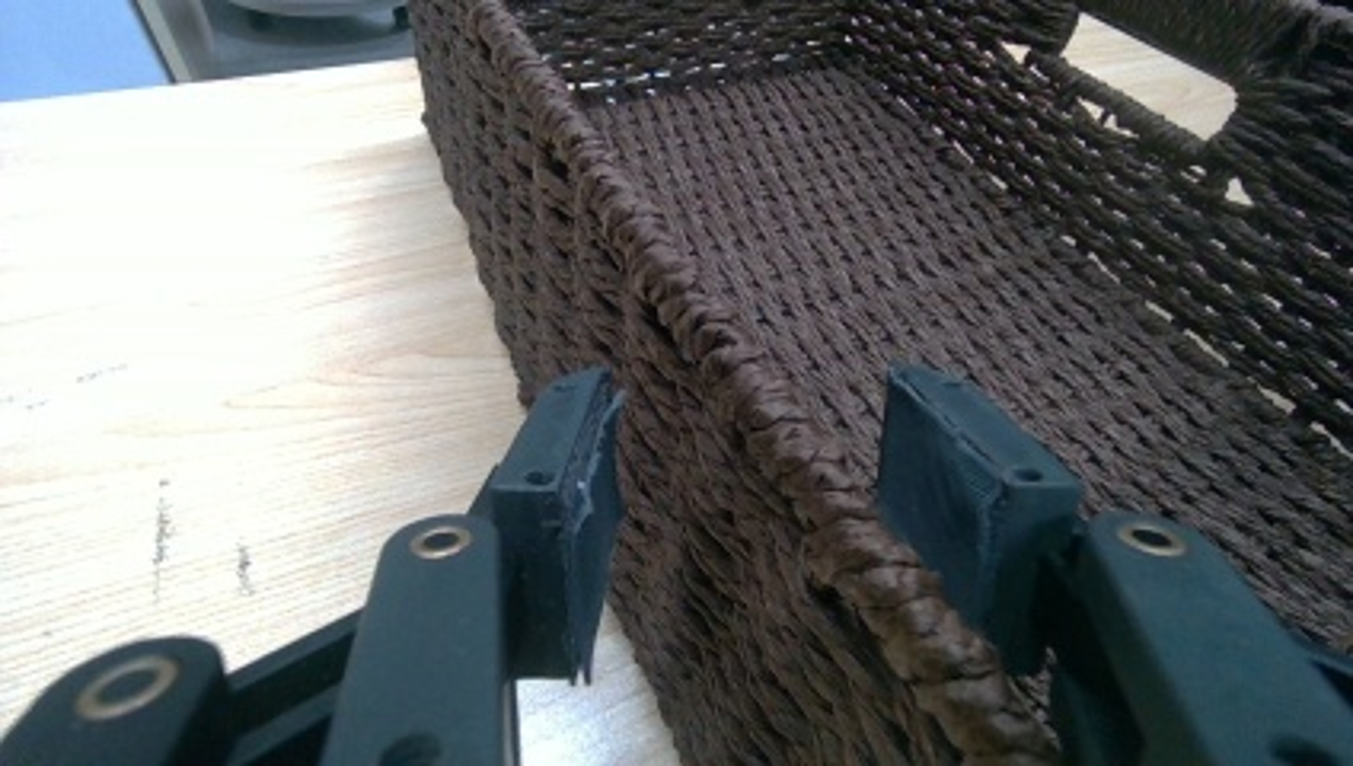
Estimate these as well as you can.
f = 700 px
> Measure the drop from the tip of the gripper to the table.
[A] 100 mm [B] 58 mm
A
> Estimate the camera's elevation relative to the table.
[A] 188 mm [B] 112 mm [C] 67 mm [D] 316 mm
A
